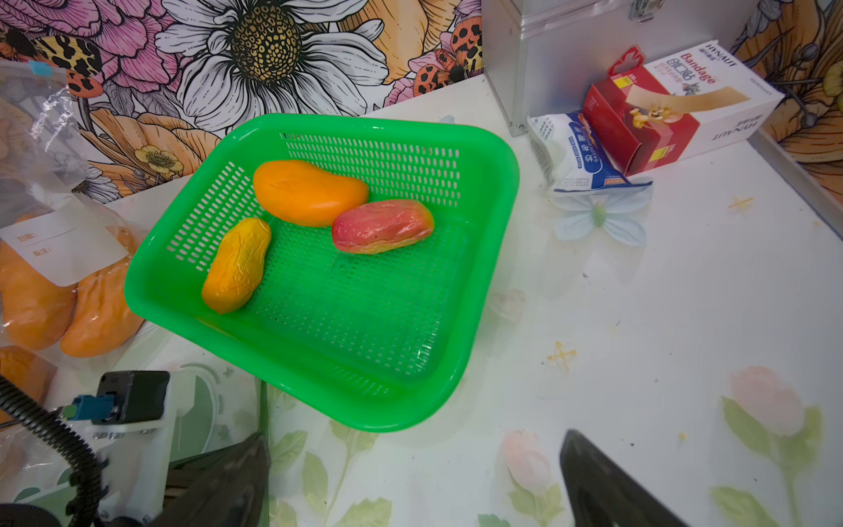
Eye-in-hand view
Query: Robot, how far forward along the gripper's axis is the smooth orange mango @ (310, 193) from your fingertips?
A: 43.7 centimetres B: 29.0 centimetres C: 65.9 centimetres
Result: B
Query: Quick one: is the smooth orange mango @ (310, 193) leftward of the tool tip?
A: No B: Yes
Result: B
Query: Homework: given the wrist camera view, must the robot's hand move up or down to point directly at the smooth orange mango @ (310, 193)?
A: down B: up
Result: B
